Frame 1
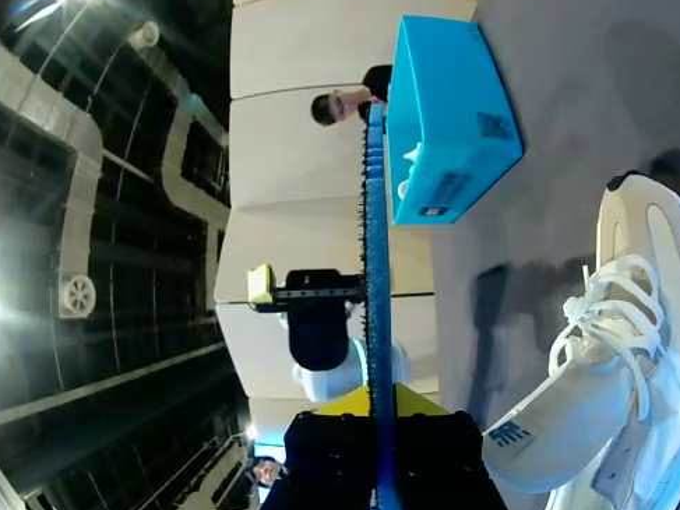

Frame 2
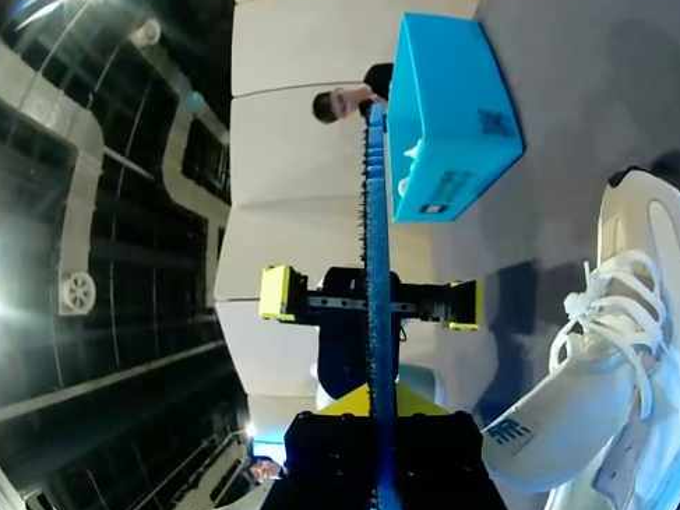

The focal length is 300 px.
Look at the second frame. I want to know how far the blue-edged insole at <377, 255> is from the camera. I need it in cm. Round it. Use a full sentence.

Looking through the camera, the blue-edged insole at <377, 255> is about 9 cm away.

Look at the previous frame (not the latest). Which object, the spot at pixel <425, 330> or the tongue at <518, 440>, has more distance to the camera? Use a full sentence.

Of the pair the spot at pixel <425, 330> and the tongue at <518, 440>, the one farther out is the spot at pixel <425, 330>.

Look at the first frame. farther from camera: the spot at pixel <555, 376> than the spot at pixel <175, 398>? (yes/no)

No

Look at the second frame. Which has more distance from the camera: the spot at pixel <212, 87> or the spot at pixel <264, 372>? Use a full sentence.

Of the spot at pixel <264, 372> and the spot at pixel <212, 87>, the camera is farther from the spot at pixel <212, 87>.

